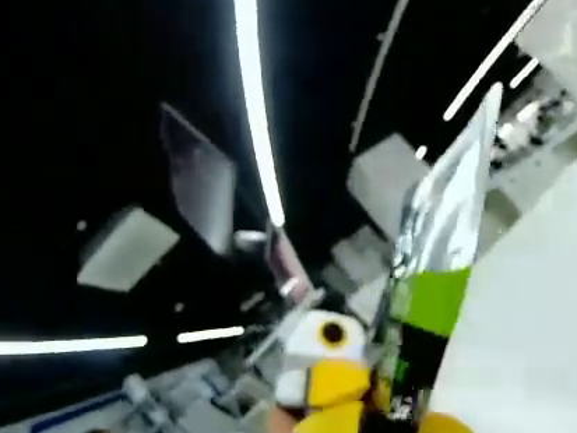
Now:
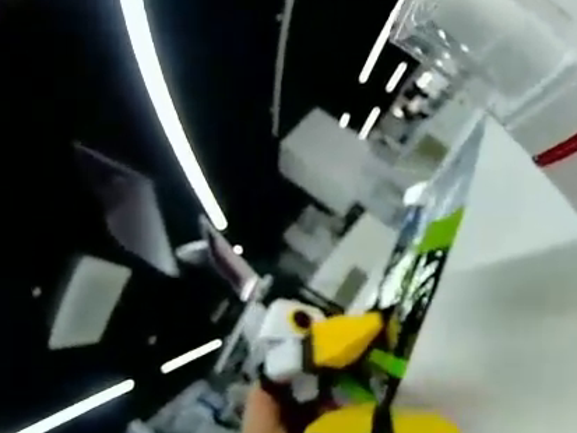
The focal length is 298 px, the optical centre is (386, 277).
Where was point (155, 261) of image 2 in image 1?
[207, 236]
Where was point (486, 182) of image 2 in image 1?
[561, 263]
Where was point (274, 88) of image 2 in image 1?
[361, 105]
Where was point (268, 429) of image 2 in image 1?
out of view
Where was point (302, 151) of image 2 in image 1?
[373, 172]
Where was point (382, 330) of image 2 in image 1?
moved
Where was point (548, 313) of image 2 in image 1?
out of view
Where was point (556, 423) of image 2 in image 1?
out of view
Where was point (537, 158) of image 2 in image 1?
out of view
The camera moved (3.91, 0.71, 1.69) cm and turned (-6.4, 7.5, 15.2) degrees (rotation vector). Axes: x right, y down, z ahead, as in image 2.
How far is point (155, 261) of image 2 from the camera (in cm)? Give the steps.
Match in image 1: (207, 236)
Lens distortion: too large to triangulate
Depth ≈ 87.3 cm
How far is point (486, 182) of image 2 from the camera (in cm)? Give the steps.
Match in image 1: (561, 263)
Lens distortion: too large to triangulate
Depth ≈ 33.0 cm
